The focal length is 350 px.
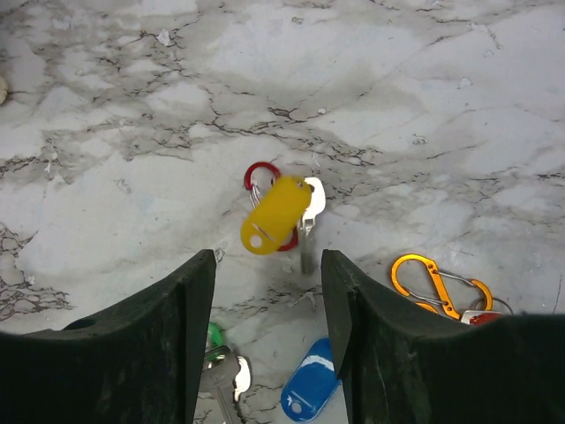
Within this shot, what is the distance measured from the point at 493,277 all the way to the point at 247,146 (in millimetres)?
152

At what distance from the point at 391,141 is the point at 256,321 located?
12.6 cm

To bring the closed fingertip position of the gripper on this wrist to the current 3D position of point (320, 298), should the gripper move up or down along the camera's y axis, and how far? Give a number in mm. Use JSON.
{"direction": "down", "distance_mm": 28}

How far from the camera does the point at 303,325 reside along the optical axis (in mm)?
190

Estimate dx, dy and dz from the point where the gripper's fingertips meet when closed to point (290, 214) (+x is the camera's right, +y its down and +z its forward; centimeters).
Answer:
(1.0, -1.8, 2.6)

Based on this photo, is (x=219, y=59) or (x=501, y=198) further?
(x=219, y=59)

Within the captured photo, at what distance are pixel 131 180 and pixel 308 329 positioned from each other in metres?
0.143

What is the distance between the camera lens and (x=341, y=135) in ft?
0.657

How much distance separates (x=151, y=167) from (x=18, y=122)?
115 mm

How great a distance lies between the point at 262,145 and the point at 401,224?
9.2 centimetres

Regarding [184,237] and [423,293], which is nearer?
[423,293]

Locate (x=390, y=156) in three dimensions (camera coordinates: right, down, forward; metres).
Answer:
(0.059, -0.032, 0.193)

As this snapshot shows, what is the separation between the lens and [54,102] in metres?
0.242

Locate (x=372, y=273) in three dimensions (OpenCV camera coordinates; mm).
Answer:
(47, 32, 187)

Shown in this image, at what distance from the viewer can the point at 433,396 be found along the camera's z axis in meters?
0.052

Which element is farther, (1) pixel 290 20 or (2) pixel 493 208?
(1) pixel 290 20

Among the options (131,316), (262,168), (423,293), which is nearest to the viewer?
(131,316)

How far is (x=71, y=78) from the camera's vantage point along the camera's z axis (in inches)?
9.52

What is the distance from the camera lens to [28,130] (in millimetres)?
243

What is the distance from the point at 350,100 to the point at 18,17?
0.258 metres

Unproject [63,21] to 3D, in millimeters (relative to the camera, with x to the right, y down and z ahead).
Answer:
(-161, -140, 250)

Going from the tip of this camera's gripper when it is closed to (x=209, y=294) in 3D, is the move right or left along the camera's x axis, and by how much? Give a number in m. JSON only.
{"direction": "left", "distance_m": 0.022}

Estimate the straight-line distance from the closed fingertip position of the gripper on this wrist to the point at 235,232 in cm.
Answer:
6.0

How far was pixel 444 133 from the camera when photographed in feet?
0.622

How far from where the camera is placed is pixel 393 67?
0.200m

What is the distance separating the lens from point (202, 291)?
0.123 meters

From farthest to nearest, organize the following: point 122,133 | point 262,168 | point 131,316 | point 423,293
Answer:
1. point 122,133
2. point 262,168
3. point 423,293
4. point 131,316
